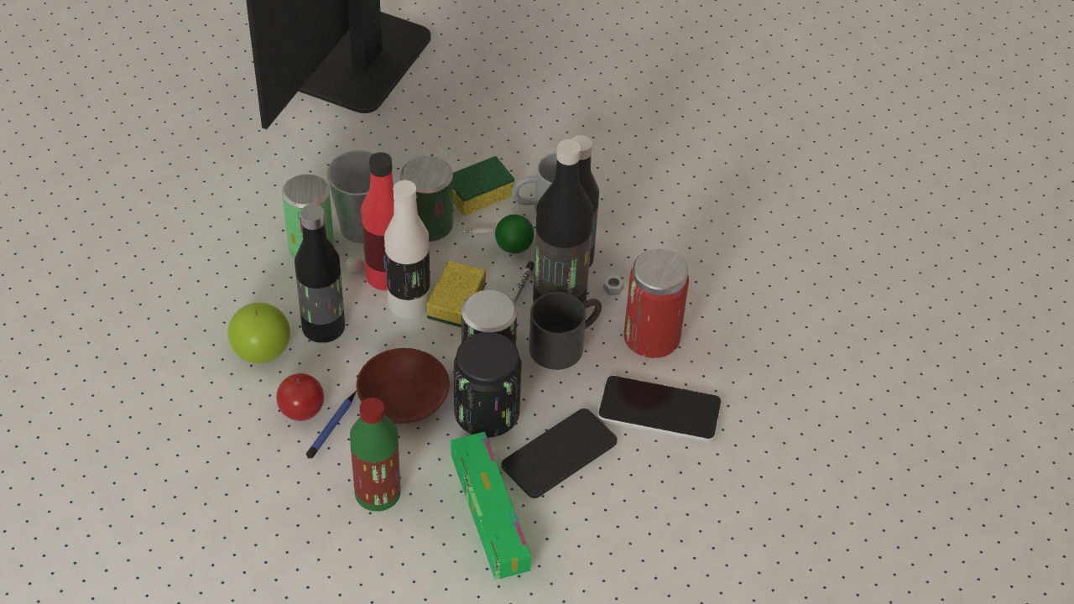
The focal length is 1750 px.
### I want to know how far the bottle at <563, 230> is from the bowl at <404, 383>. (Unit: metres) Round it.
0.3 m

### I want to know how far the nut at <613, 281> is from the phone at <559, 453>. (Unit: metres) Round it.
0.3 m

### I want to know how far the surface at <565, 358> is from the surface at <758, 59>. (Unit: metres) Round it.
0.7 m

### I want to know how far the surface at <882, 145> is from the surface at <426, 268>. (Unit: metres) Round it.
0.8 m

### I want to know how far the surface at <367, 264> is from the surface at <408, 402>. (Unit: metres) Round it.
0.2 m

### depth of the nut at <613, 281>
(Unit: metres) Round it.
2.5 m

